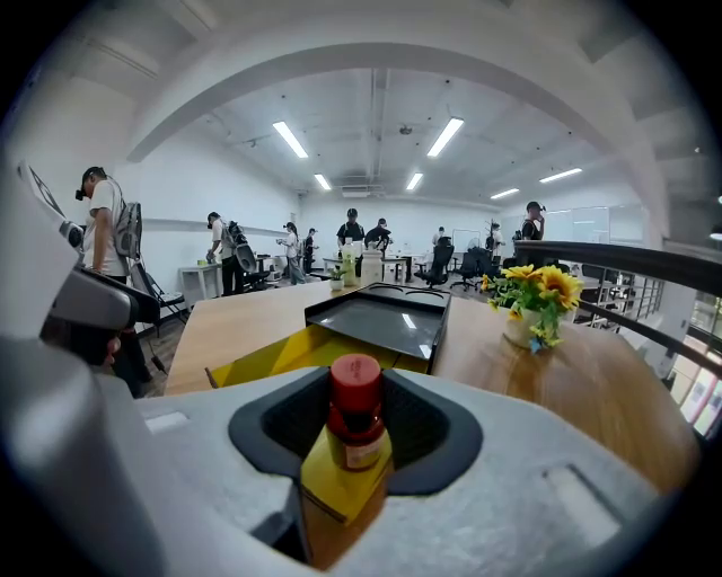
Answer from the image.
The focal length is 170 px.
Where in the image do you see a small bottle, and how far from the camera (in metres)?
<357, 428>, 0.09 m
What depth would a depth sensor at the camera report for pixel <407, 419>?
0.07 m
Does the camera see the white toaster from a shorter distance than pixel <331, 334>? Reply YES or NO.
white toaster not found
